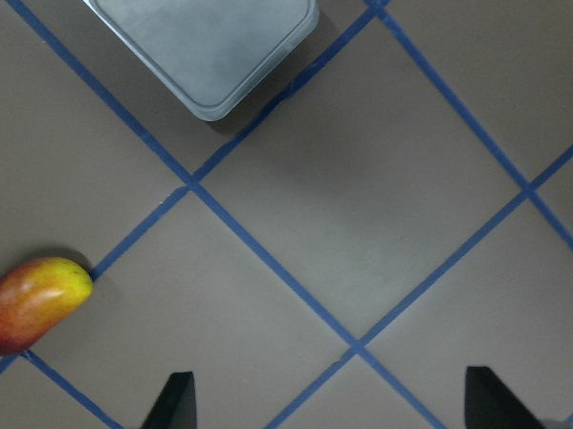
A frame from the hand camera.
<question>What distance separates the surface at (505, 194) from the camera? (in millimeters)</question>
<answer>about 452 mm</answer>
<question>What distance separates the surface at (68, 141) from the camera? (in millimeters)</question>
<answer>about 415 mm</answer>
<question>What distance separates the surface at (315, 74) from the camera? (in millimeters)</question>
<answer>about 422 mm</answer>
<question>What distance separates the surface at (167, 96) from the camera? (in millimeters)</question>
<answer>about 415 mm</answer>
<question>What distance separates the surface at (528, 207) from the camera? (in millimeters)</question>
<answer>about 455 mm</answer>
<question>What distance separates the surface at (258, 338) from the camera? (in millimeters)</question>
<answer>about 456 mm</answer>
